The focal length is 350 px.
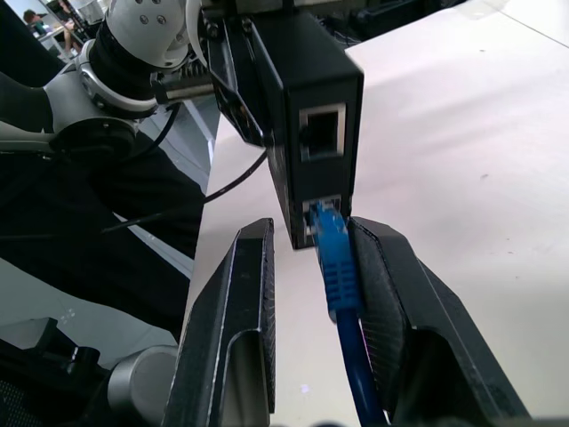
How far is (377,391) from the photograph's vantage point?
0.070 m

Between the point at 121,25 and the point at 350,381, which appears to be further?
the point at 121,25

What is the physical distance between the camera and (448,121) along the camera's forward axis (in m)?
0.327

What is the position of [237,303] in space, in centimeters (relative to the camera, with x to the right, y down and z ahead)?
(-0.8, 1.6, 6.4)

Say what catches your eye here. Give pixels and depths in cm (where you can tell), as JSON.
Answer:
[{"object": "blue Ethernet cable", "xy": [338, 268]}, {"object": "box", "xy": [307, 99], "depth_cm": 8.5}]

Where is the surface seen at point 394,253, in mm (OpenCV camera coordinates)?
(23, 8, 72)

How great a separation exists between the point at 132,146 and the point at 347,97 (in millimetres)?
233

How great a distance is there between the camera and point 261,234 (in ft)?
0.258

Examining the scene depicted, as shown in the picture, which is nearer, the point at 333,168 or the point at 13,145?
the point at 333,168

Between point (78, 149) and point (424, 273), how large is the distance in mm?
267

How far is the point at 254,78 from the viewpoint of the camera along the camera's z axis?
0.103 meters

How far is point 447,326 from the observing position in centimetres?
6.0

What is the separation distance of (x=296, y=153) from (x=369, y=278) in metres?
0.038

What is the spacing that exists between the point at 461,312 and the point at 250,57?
8.9cm

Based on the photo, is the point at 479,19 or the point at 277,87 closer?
the point at 277,87

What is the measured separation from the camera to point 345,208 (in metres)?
0.108

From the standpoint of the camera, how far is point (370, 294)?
76 millimetres

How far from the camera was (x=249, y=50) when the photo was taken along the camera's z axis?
0.352 feet
